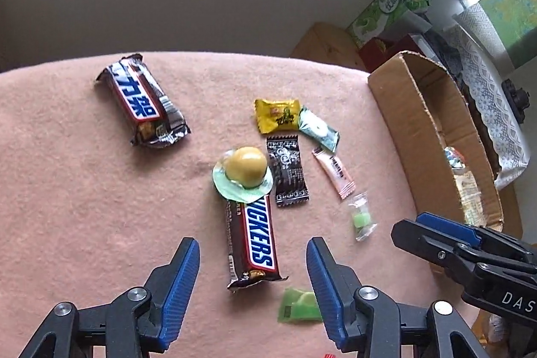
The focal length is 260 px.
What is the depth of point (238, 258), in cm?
15.4
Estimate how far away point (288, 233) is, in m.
0.19
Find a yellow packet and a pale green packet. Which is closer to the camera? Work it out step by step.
Yellow packet: at (274, 115), depth ≈ 20.4 cm
Pale green packet: at (298, 305), depth ≈ 17.0 cm
Comparison: 17.0 < 20.4
Closer to the camera: pale green packet
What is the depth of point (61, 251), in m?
0.12
